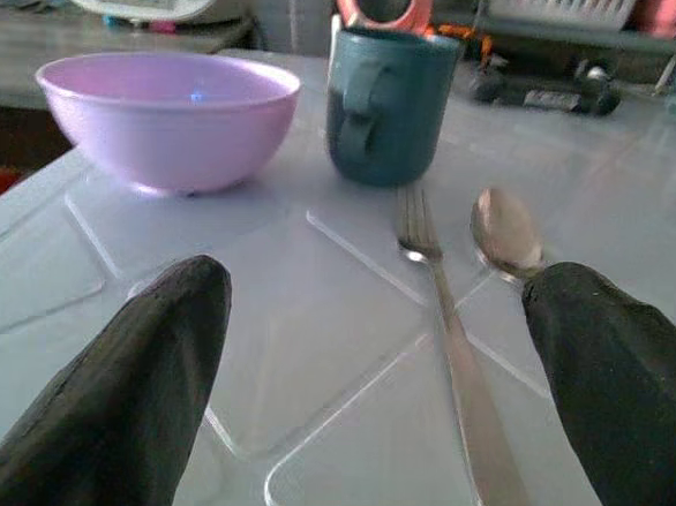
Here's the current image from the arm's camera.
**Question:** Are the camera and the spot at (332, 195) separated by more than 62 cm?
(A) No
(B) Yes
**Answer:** (A)

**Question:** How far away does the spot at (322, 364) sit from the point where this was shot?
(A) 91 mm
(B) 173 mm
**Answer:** (B)

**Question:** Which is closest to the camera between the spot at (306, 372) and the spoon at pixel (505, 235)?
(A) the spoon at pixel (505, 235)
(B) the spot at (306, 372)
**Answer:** (B)

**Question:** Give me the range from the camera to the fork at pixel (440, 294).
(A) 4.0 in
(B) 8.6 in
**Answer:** (B)

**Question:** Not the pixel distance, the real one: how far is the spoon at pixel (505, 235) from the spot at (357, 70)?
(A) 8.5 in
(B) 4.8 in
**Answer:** (B)

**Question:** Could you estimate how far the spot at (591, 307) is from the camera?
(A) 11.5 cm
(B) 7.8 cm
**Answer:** (B)

